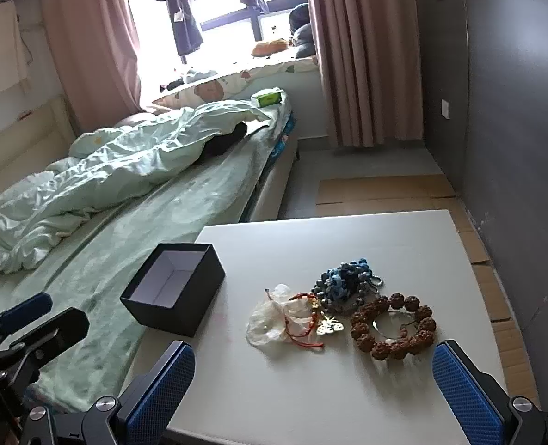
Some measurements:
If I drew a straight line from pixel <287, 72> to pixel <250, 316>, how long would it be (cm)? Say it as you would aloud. One hundred sixty-four centimetres.
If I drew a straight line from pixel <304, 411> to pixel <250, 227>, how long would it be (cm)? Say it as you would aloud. Thirty-two centimetres.
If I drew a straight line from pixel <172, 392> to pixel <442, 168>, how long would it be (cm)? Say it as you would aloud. One hundred fifty-six centimetres.
